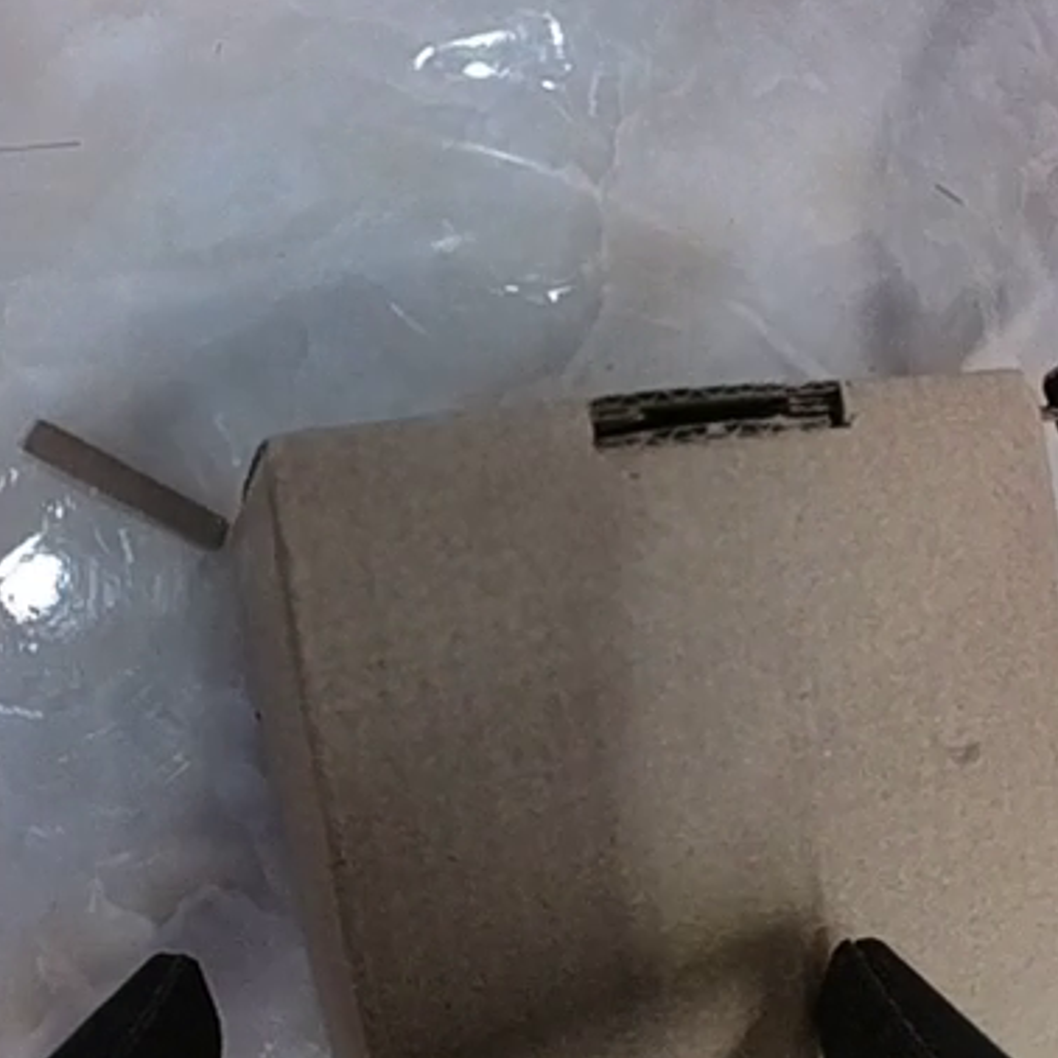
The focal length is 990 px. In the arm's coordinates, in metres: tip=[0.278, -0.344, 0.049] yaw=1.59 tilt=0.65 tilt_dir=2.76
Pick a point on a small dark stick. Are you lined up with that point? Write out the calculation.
Small dark stick: pixel (54, 446)
Where the gripper would land if lowered vertically: (513, 1000)
Gap right in the picture ~ -0.053 m
Gap up in the picture ~ 0.065 m
Picture right, in the arm's axes = (cos(yaw), sin(yaw)) = (cos(1.59), sin(1.59)) = (-0.019, 1.000)
Picture up, in the arm's axes = (-sin(yaw), cos(yaw)) = (-1.000, -0.019)
Move = gap right * picture right + gap up * picture up = -0.053 * (-0.019, 1.000) + 0.065 * (-1.000, -0.019) = (-0.064, -0.054) m
Goal = tip + move = (0.278, -0.344) + (-0.064, -0.054) = (0.214, -0.398) m
Length of the move = sqrt((-0.064)**2 + (-0.054)**2) = 0.084 m
Lined up (within 0.02 m)? 0.084 >= 0.02, so no
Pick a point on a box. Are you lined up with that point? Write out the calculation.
Box: pixel (661, 692)
Where the gripper would land if lowered vertically: (513, 1000)
Gap right in the picture ~ 0.012 m
Gap up in the picture ~ 0.033 m
Picture right, in the arm's axes = (cos(yaw), sin(yaw)) = (cos(1.59), sin(1.59)) = (-0.019, 1.000)
Picture up, in the arm's axes = (-sin(yaw), cos(yaw)) = (-1.000, -0.019)
Move = gap right * picture right + gap up * picture up = 0.012 * (-0.019, 1.000) + 0.033 * (-1.000, -0.019) = (-0.033, 0.011) m
Goal = tip + move = (0.278, -0.344) + (-0.033, 0.011) = (0.245, -0.333) m
Length of the move = sqrt((-0.033)**2 + 0.011**2) = 0.035 m
Lined up (within 0.02 m)? 0.035 >= 0.02, so no
